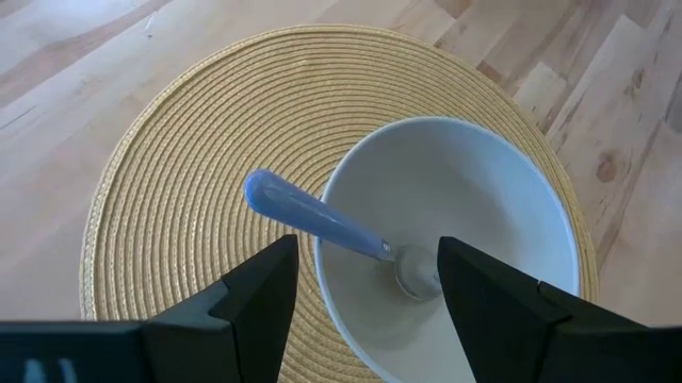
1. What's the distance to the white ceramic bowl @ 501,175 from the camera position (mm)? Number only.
244
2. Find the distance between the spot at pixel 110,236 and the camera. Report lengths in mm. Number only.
236
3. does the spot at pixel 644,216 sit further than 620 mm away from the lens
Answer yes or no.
No
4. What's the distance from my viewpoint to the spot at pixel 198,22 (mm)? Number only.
305
